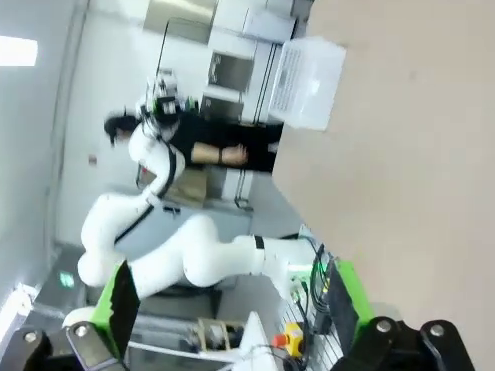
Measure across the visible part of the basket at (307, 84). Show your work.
Real size ~ 20.4 cm
Edges: (295, 127), (317, 37)
Size in pixels = sqrt((317 - 295)**2 + (127 - 37)**2) = 93 px
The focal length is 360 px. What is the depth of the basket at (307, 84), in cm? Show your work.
Depth = focal length * real size / size in pixels = 360 * 20.4 / 93 = 79.0 cm
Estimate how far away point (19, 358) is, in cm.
7.6
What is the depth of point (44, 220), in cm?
371.3
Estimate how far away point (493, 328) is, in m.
0.28
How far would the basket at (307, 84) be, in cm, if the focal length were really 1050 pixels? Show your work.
Depth = focal length * real size / size in pixels = 1050 * 20.4 / 93 = 230.3 cm
